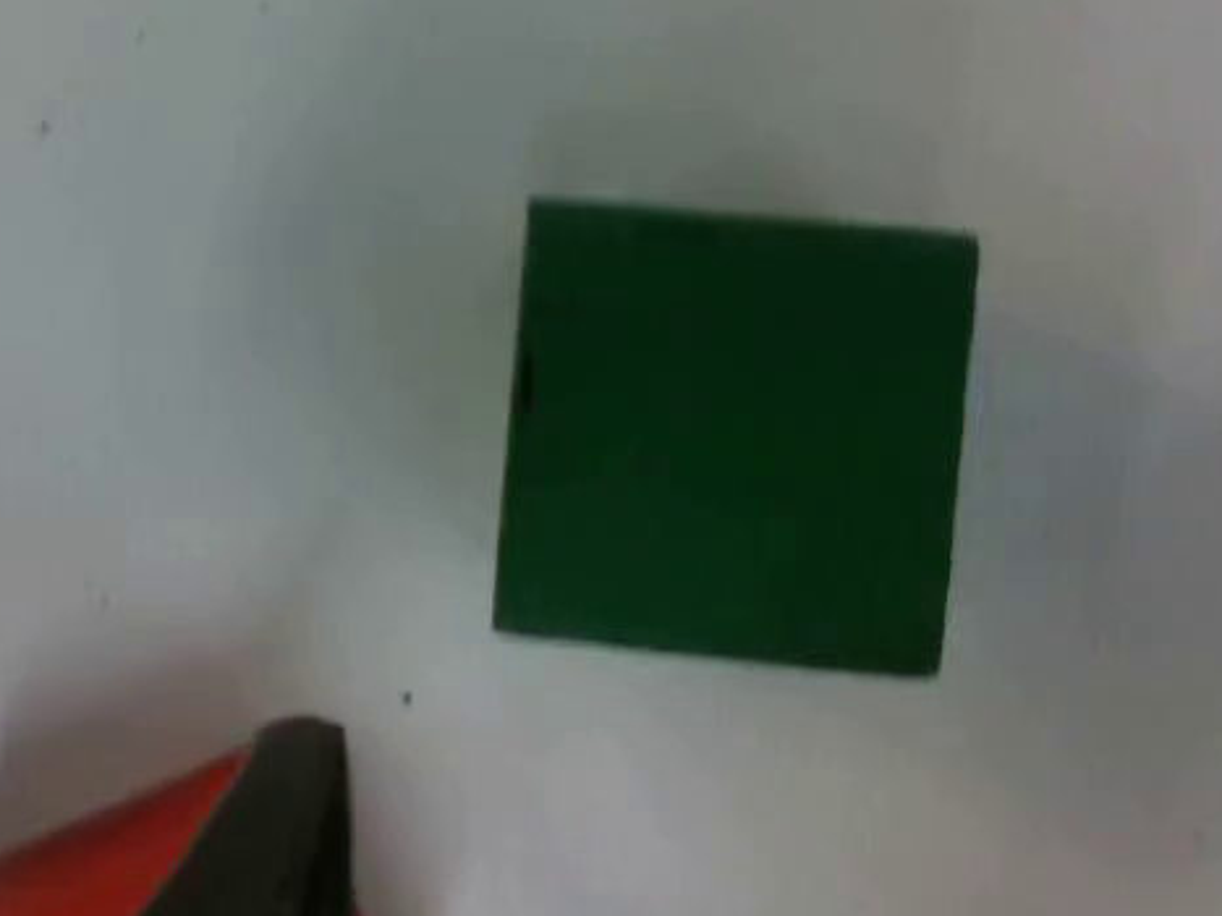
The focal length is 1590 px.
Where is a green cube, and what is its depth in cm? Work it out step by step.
Pixel: (733, 433)
Opposite edges: (511, 417), (960, 456)
Size in the image = √((960 - 511)² + (456 - 417)²) = 451 px
Real size ≈ 4.9 cm
Depth = focal length · real size / size in the image = 1590 · 4.9 / 451 = 17.3 cm
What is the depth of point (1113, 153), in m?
0.223
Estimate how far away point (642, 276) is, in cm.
17.7
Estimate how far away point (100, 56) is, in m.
0.232
